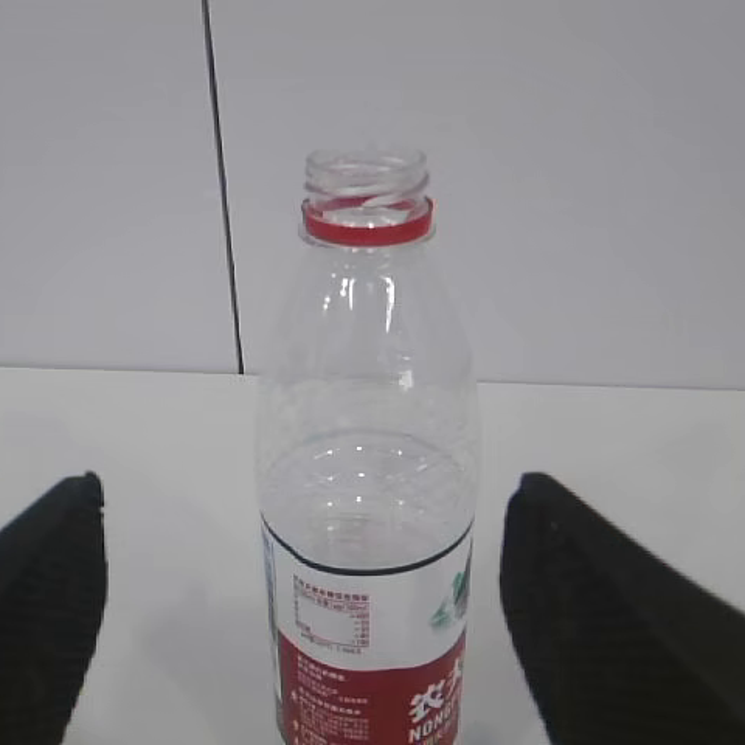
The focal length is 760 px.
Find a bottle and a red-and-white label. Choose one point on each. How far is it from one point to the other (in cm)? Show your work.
Bottle: at (367, 453), depth: about 19.1 cm
Red-and-white label: at (367, 644), depth: about 20.8 cm
Offset in the image plane: about 5.4 cm
Depth offset = 20.8 - 19.1 = 1.7 cm
Distance = sqrt(offset in the image plane^2 + depth offset^2) = sqrt(5.4^2 + 1.7^2) = 5.7 cm
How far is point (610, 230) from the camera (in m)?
0.45
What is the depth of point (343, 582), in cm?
19.9
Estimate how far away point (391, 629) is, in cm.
20.6
